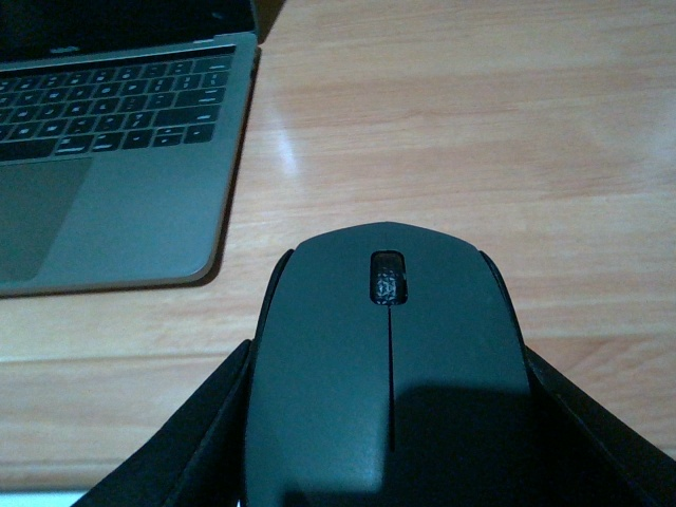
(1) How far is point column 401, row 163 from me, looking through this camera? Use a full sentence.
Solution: From where the picture was taken, point column 401, row 163 is about 22.5 cm away.
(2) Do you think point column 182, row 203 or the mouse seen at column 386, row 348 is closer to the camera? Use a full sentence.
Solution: Depth-wise, of point column 182, row 203 and the mouse seen at column 386, row 348, the nearer is the mouse seen at column 386, row 348.
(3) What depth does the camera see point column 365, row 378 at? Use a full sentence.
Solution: Point column 365, row 378 has a depth from the camera of 7.8 cm.
